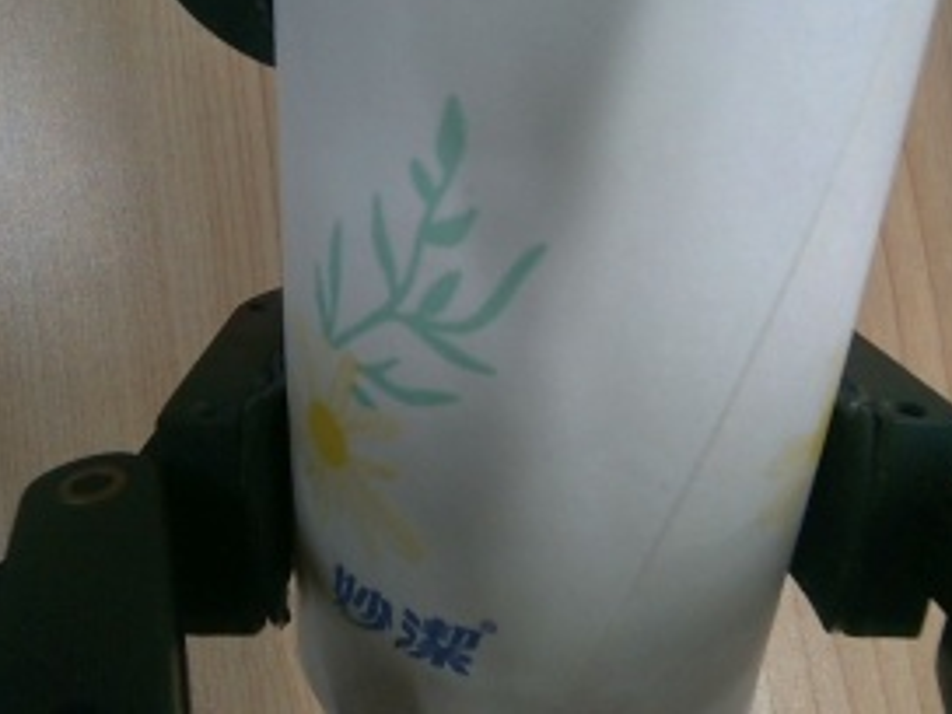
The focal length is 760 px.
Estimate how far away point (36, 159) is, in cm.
15.5
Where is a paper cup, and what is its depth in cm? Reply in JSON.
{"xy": [596, 57], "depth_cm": 4.7}
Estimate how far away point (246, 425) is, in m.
0.068
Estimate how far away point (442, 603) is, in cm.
6.1
